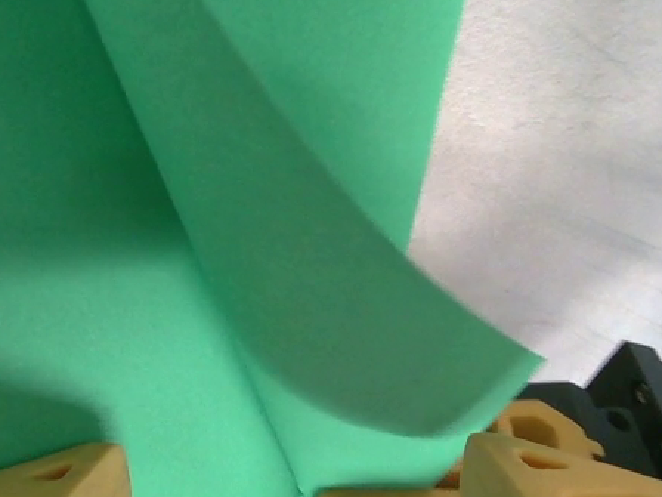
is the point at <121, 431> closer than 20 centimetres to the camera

Yes

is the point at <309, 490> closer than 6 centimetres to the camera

No

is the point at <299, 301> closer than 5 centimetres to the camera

No

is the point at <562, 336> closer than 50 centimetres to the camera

Yes

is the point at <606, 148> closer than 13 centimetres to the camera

No

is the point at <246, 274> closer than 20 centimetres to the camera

Yes

